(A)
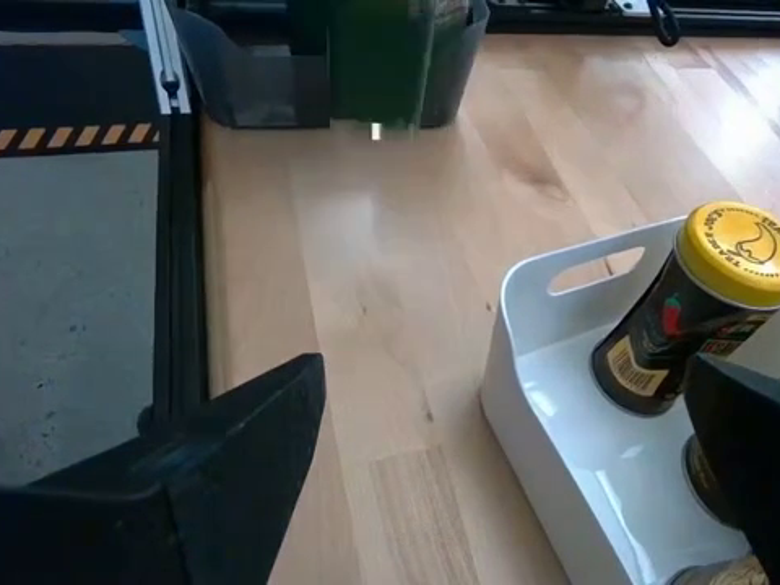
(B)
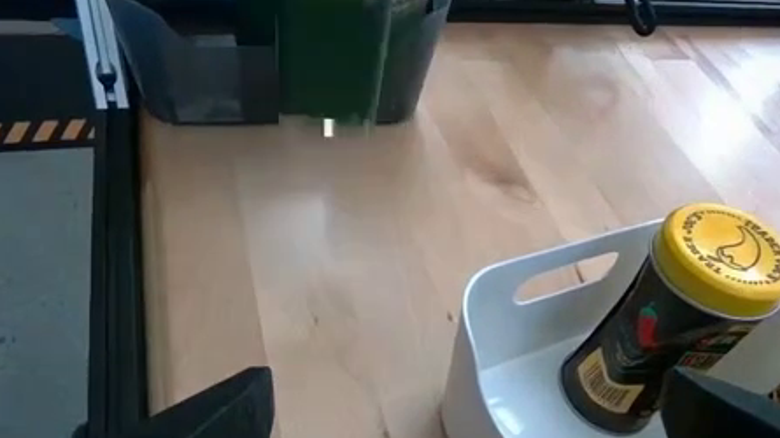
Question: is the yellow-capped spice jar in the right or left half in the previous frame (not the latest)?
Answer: right

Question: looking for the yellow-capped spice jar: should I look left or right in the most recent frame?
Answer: right

